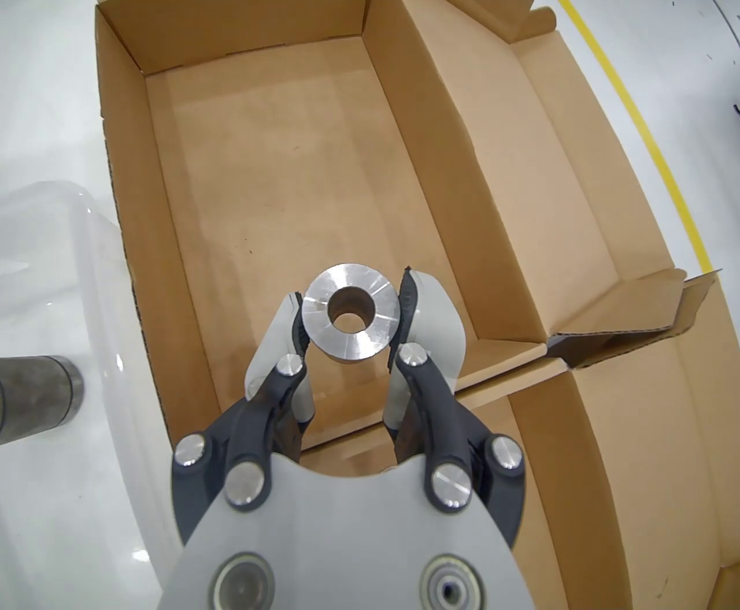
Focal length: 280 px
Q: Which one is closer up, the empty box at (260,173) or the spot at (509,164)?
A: spot at (509,164)
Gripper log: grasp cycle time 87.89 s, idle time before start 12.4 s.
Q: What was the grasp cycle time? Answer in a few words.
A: 87.89 s
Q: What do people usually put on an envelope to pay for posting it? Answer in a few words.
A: A postage stamp
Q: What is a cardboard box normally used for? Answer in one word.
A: Storage
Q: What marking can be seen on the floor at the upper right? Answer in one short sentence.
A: There is a yellow stripe on the floor.
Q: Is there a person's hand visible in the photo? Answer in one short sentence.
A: No, there is no person's hand in view.
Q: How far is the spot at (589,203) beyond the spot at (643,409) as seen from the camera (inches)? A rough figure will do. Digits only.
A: 4
